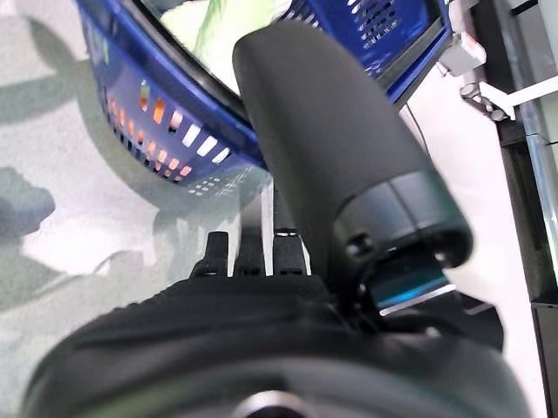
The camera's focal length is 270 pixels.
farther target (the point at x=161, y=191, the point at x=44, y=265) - The point at x=161, y=191
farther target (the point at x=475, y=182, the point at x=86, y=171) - The point at x=475, y=182
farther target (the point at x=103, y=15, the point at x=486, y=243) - The point at x=486, y=243
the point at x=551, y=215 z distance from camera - 129 centimeters
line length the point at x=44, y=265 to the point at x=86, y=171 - 14 centimeters
